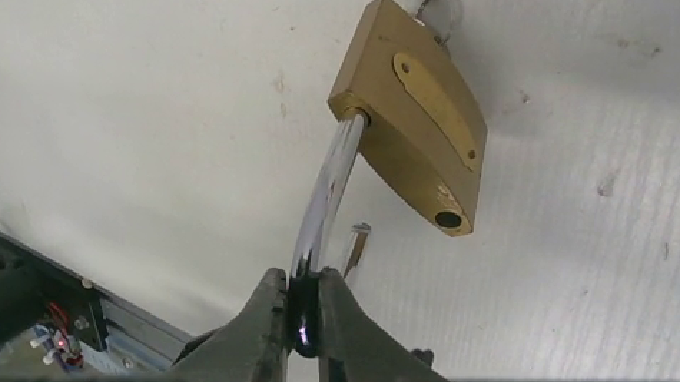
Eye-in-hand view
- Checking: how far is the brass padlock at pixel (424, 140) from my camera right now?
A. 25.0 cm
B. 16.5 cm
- B
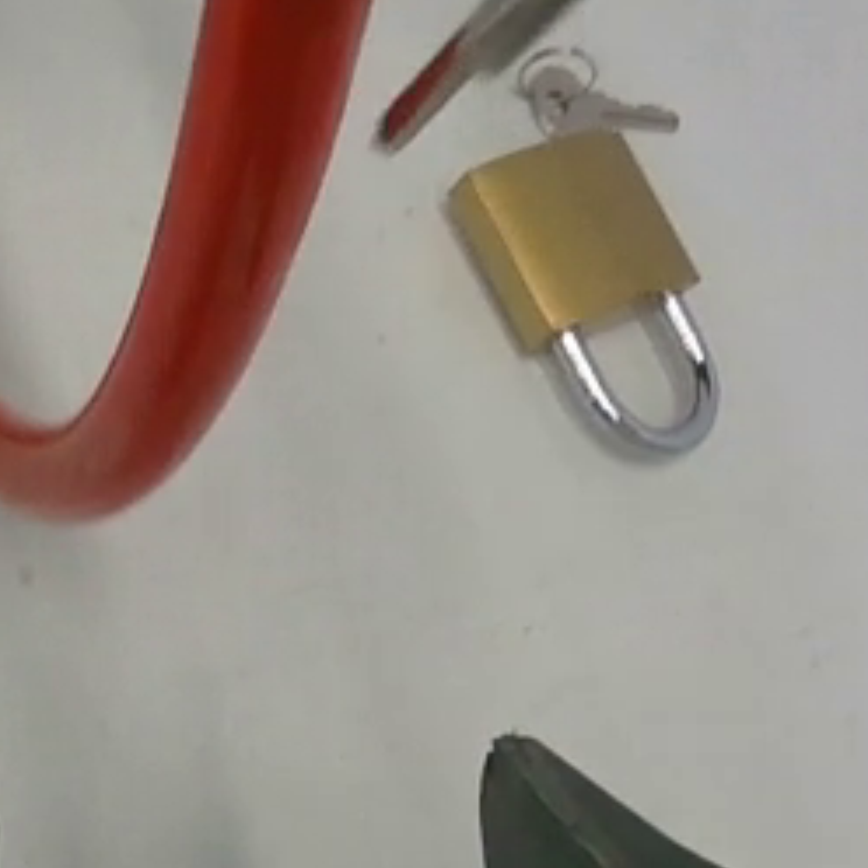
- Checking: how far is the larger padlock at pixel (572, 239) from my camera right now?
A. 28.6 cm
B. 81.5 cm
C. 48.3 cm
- A
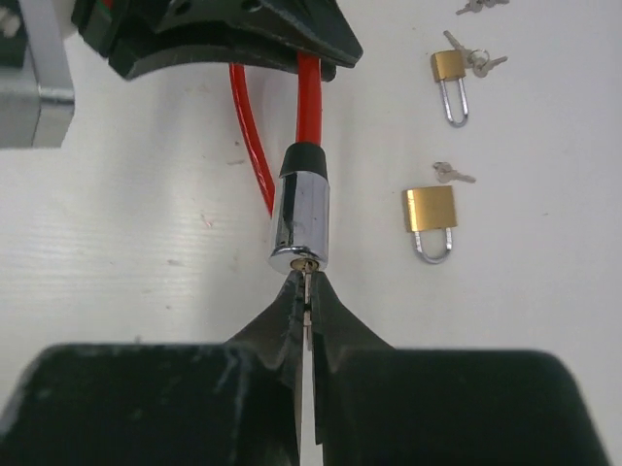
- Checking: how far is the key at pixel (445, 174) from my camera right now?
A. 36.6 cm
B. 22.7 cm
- A
